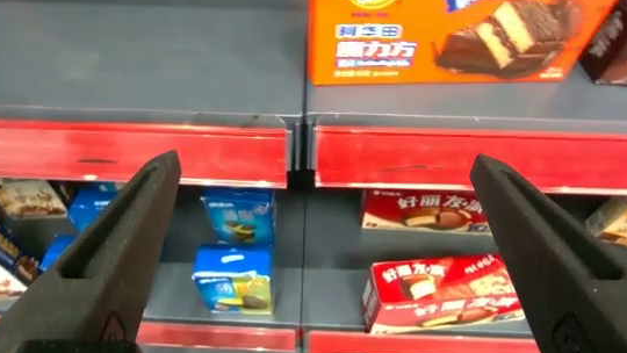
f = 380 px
the orange box seen at <455, 20> → the point at <301, 302> length (cm) = 46.9
camera distance the point at <395, 200> minus the orange box seen at <455, 20> (cm) = 36.4
depth at the point at <350, 84> (cm) = 26.5
distance from the point at <181, 217> to the point at <297, 150> (cm) = 46.4
which farther the point at <607, 115> or the point at <257, 223> = point at <257, 223>
